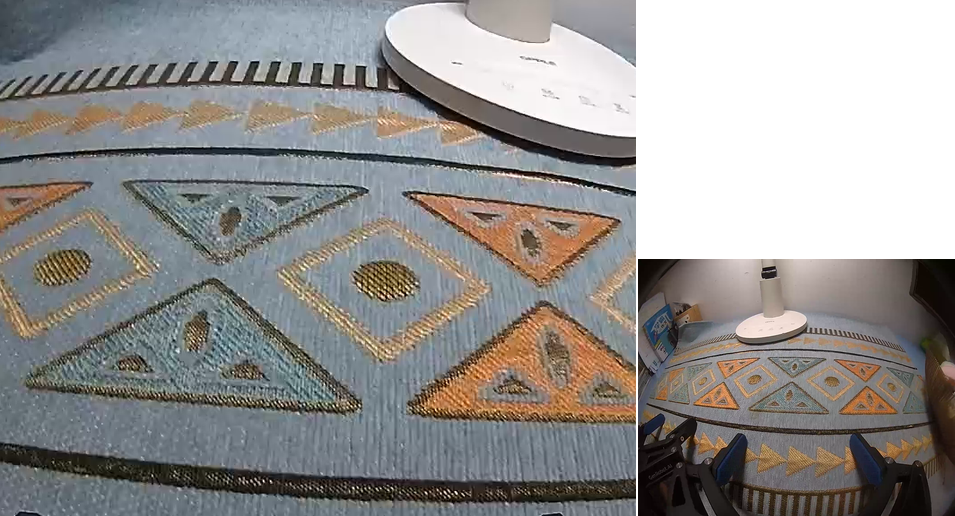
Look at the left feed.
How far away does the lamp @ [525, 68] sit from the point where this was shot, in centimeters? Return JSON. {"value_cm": 24.7}
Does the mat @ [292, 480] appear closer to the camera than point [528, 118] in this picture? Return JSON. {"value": true}
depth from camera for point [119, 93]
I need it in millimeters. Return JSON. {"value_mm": 242}
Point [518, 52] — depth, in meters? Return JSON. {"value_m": 0.262}
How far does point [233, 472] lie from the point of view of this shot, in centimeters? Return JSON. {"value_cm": 11.4}
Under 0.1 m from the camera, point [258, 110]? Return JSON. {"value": false}
